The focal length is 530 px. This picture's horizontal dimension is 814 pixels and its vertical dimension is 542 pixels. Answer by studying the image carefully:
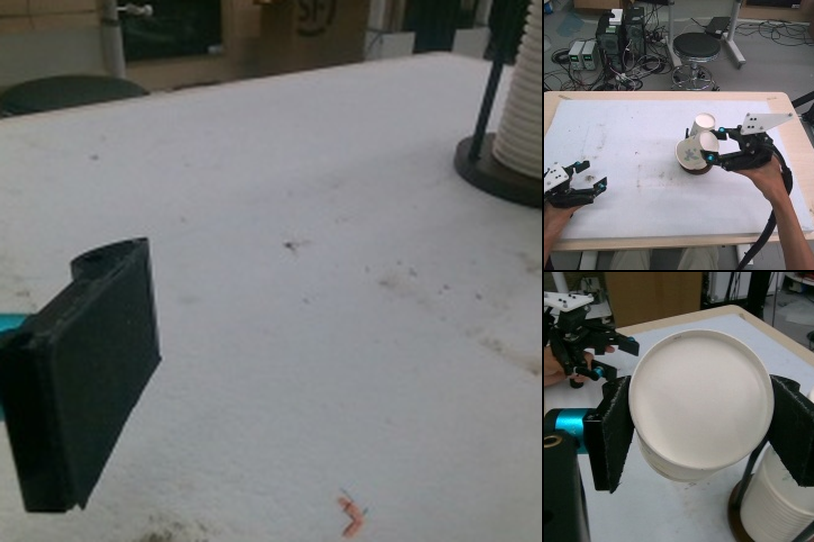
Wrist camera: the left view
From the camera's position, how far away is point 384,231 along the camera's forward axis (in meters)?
0.272

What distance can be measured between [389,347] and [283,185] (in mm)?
147

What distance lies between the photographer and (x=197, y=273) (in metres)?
0.235

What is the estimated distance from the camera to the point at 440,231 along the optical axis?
0.898 ft

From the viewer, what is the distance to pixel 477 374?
0.186 m

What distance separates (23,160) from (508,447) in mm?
309

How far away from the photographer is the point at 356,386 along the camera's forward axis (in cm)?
18.0

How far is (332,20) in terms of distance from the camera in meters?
2.308

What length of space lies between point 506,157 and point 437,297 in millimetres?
144

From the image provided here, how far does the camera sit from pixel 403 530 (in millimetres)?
136

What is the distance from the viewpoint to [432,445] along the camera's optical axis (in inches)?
6.28

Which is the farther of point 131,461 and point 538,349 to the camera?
point 538,349

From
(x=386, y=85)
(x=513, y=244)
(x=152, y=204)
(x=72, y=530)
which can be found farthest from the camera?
(x=386, y=85)

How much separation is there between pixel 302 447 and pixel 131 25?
2633 mm

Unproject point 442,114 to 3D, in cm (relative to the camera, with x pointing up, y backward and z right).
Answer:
(14.0, -46.3, 15.3)

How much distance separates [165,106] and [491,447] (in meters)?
0.371

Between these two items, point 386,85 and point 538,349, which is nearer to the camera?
point 538,349

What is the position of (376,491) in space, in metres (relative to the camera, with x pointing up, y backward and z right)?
(-0.061, -0.146, 0.029)

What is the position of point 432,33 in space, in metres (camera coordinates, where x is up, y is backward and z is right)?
(0.913, -1.985, 0.622)

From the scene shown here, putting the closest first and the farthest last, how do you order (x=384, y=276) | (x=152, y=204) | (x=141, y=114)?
(x=384, y=276)
(x=152, y=204)
(x=141, y=114)

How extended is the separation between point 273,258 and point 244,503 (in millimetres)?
125

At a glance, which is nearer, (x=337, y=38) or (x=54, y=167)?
(x=54, y=167)

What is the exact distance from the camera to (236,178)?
12.71 inches
